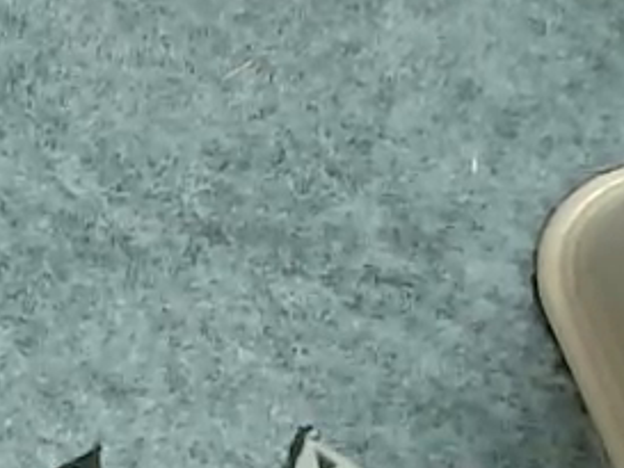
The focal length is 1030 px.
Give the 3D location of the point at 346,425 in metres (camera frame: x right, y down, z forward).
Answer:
(0.006, 0.032, 0.174)

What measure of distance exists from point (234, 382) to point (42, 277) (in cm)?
3.7

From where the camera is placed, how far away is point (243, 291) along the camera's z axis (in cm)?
17.5

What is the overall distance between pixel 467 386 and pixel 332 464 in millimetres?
61

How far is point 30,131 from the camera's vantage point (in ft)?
0.57

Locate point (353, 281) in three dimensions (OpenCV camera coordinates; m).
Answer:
(0.007, 0.008, 0.178)

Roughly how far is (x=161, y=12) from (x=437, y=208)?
58 millimetres

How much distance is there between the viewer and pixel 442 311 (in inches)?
7.06

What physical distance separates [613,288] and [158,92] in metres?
0.08

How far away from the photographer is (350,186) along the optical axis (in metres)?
0.18

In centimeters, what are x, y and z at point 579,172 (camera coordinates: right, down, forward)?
(4.5, -1.0, 18.7)

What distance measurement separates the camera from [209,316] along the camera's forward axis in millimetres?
173

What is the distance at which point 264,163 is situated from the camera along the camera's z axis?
0.18m

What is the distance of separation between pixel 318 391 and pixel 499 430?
3.1 centimetres

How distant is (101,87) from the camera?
0.18 metres

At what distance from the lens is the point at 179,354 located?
171 millimetres

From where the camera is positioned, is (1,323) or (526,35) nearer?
(1,323)

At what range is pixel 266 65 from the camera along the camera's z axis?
0.597 ft

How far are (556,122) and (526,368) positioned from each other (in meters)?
0.04
